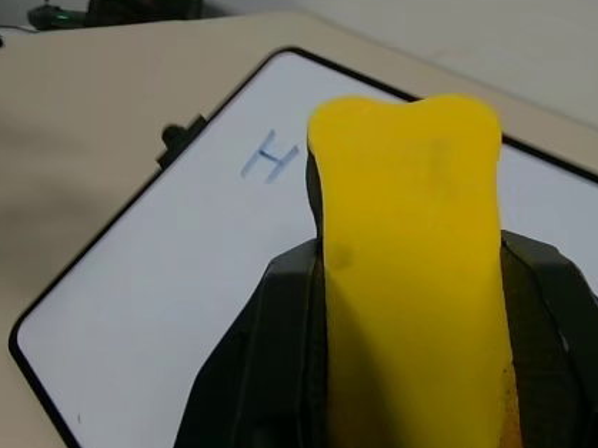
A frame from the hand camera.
> How much greater is the camera distance to the spot at pixel column 210, row 228 than to the spot at pixel column 520, row 358 in cm? Leave out the unit.
17.1
> Based on this photo, what's the distance between the spot at pixel column 401, row 248 and the spot at pixel column 333, row 237 in cm? Leave out the unit.
1.1
> From the viewpoint of this shot, is the spot at pixel column 127, row 270 under 15 centimeters away? Answer yes or no.
No
> Judging from the image, how far is the spot at pixel column 294, row 304 from the spot at pixel column 351, row 443 in cm? Leave out the unit.
2.2
> Could you estimate how far the spot at pixel column 351, row 443 is from the camera in cm? Leave out the unit.
8.1
> What is the depth value of the spot at pixel column 401, row 248 in cm? Leave out the unit.
8.9
> Tell me how far into the scene the spot at pixel column 294, row 304 sits, measured from the camera. Answer in cm. Leave out the unit.
7.7
